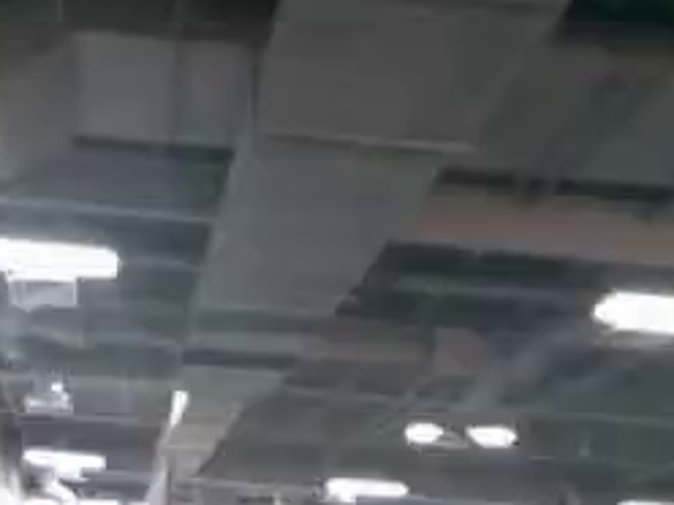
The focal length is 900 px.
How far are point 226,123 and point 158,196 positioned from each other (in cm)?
82.6

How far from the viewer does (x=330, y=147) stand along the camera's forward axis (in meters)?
4.733

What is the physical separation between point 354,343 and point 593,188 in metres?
2.396

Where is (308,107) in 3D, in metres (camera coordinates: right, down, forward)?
(-0.155, -0.688, 4.434)

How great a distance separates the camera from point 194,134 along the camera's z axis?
5386 mm

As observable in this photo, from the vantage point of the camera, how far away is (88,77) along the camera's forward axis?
4896 mm

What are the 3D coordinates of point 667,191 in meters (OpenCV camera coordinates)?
(1.979, -0.357, 6.104)

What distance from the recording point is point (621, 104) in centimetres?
519.4

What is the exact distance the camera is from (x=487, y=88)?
4.174 m

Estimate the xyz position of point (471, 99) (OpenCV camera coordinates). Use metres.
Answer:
(0.566, -0.670, 4.252)

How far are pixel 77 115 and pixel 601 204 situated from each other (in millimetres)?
3314

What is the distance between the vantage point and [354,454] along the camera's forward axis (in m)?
9.454

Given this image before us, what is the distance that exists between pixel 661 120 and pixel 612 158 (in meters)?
0.392

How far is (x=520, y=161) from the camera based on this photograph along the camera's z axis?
569.0 centimetres

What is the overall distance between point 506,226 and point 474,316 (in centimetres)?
179.4

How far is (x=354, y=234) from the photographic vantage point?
5.536 meters

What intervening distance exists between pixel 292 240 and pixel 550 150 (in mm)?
1560

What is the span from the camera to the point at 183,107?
513.4cm
